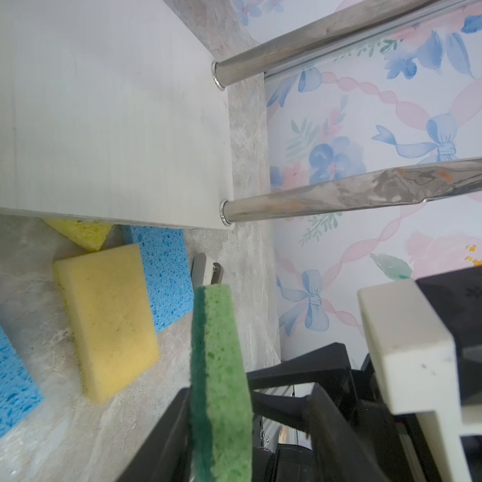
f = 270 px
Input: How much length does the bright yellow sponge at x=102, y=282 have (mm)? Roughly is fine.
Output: 115
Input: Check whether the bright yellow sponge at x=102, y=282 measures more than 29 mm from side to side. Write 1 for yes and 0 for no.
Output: 1
